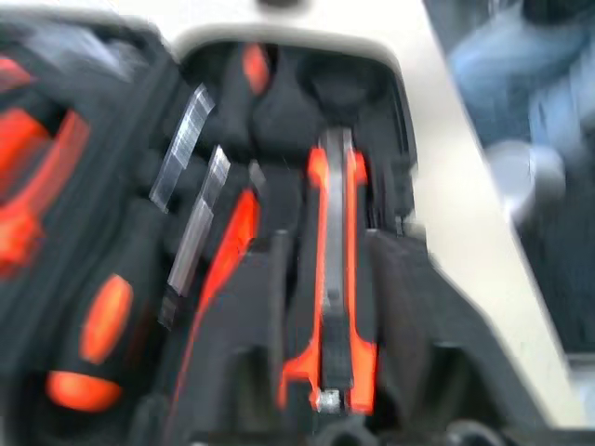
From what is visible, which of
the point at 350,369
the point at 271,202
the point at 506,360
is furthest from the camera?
the point at 271,202

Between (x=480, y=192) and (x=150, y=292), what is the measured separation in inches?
7.09

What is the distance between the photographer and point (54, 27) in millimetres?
231

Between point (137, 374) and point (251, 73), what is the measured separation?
166 mm

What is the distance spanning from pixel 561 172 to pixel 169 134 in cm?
36.9

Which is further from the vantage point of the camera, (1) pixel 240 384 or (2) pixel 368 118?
(2) pixel 368 118

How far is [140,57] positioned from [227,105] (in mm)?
71

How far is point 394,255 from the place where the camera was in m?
0.078

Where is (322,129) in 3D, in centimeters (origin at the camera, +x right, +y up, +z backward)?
(1.3, 5.3, -20.3)

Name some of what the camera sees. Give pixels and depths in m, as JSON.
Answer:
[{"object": "utility knife", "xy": [333, 279], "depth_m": 0.151}]

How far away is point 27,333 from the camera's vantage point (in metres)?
0.125

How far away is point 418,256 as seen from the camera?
77 mm

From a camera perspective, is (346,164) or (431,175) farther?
(431,175)

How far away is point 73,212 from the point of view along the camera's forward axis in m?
0.152

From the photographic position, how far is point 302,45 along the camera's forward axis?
0.769 feet

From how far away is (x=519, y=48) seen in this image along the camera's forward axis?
0.816 m

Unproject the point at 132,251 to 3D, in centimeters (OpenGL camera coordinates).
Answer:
(-6.7, -1.1, -14.8)

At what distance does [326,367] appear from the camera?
0.419ft
